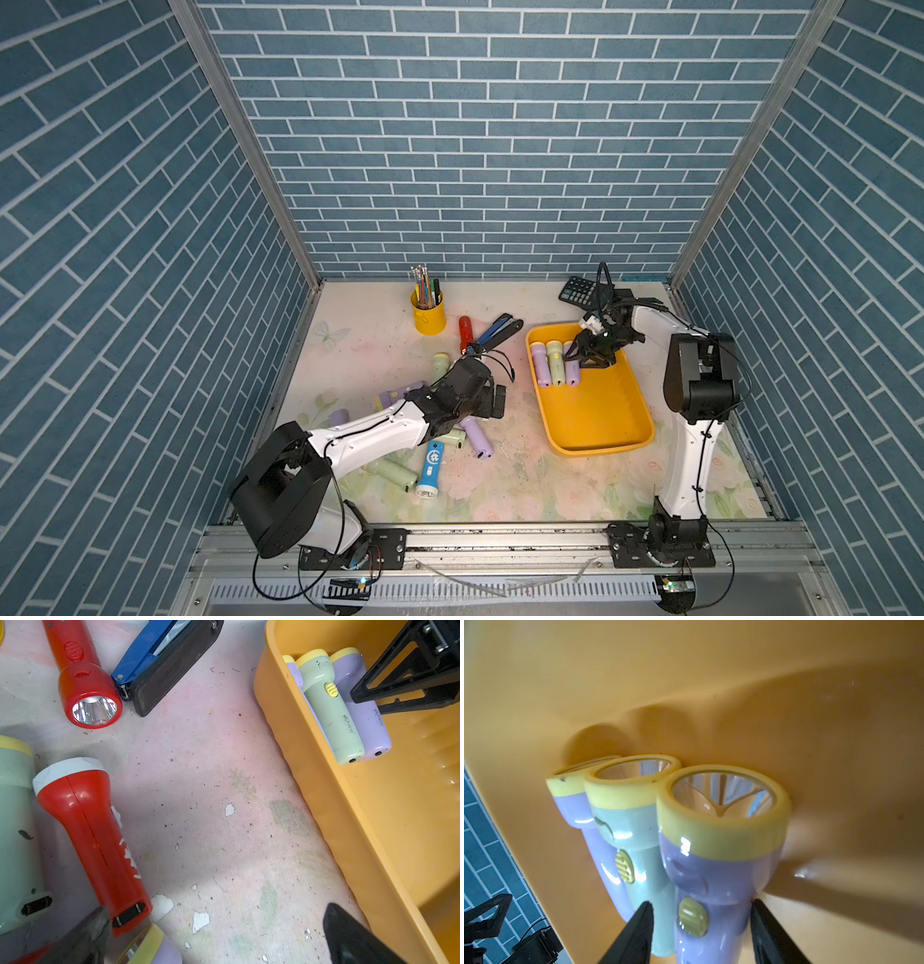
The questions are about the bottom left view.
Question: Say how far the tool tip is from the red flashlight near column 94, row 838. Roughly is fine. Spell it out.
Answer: Ten centimetres.

